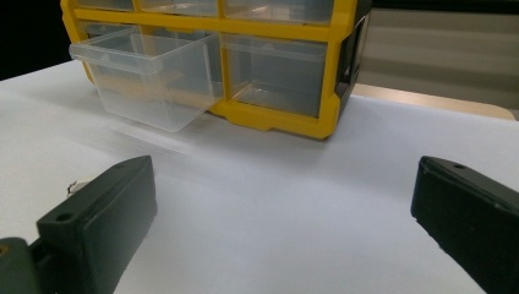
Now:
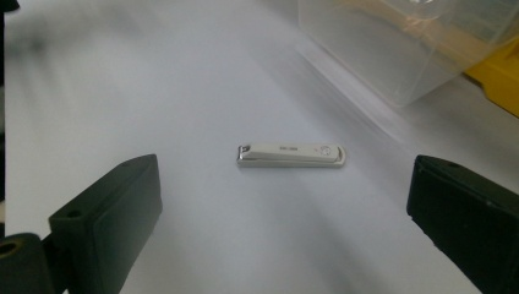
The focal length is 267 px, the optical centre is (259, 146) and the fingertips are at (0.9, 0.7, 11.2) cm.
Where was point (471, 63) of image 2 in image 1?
[208, 105]
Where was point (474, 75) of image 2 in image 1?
[217, 112]
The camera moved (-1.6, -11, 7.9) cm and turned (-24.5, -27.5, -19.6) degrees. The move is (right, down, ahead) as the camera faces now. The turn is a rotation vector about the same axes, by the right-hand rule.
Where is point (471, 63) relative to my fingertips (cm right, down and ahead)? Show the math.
Match in image 1: (208, 105)
Lens distortion: small
Corrected for the turn = (208, 105) rotated by (24.5, 27.5, 19.6) degrees = (386, -28)
Disparity in y = -28 - 63 = -91 px
Pixels from centre = -28 - 146 = -174 px
Depth = (focal length * move down - pixels from centre * move ahead) / disparity = (267 * (-11) - (-174) * 7.9) / (-91) = (-2937 - (-1374.6)) / (-91) = -1562.4 / (-91) = 17.2 cm
Right of the camera ~ 13.8 cm
Down from the camera ~ -5.5 cm
From the fingertips = (right, down, depth) - fingertips = (13.8, -5.5, 17.2) - (0.9, 0.7, 11.2) = (12.9, -6.2, 6.0) cm
Would closing now pinch that exact spot? no
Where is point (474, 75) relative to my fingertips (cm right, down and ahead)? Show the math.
Match in image 1: (217, 112)
Lens distortion: small
Corrected for the turn = (217, 112) rotated by (24.5, 27.5, 19.6) degrees = (394, -16)
Disparity in y = -16 - 75 = -91 px
Pixels from centre = -16 - 146 = -162 px
Depth = (focal length * move down - pixels from centre * move ahead) / disparity = (267 * (-11) - (-162) * 7.9) / (-91) = (-2937 - (-1279.8)) / (-91) = -1657.2 / (-91) = 18.2 cm
Right of the camera ~ 14.8 cm
Down from the camera ~ -4.9 cm
From the fingertips = (right, down, depth) - fingertips = (14.8, -4.9, 18.2) - (0.9, 0.7, 11.2) = (13.9, -5.6, 7.0) cm
Would closing now pinch that exact spot? no
